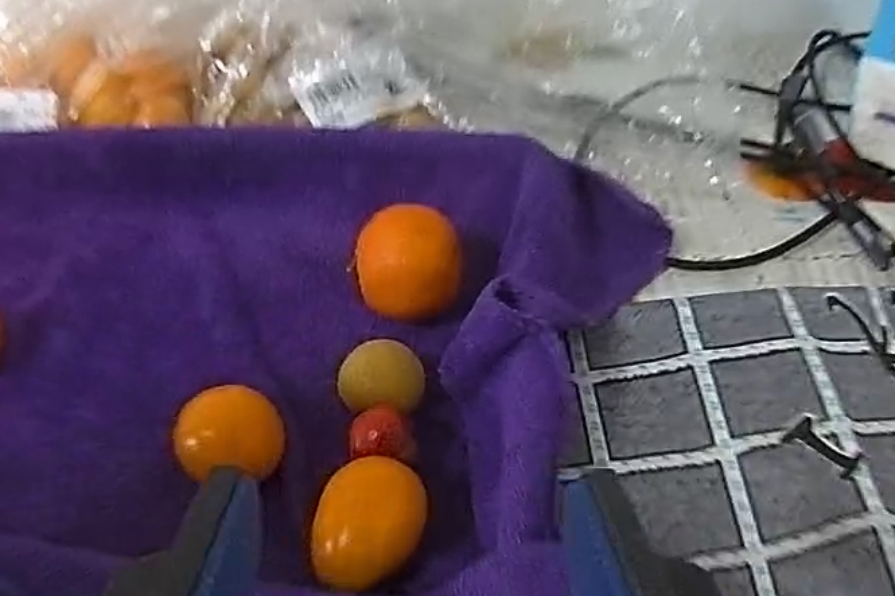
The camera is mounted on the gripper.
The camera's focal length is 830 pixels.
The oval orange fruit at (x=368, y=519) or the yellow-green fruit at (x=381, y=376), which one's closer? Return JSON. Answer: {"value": "oval orange fruit"}
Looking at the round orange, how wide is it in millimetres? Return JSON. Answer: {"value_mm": 39}
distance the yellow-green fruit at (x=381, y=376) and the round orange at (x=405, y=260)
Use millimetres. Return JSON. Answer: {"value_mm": 43}
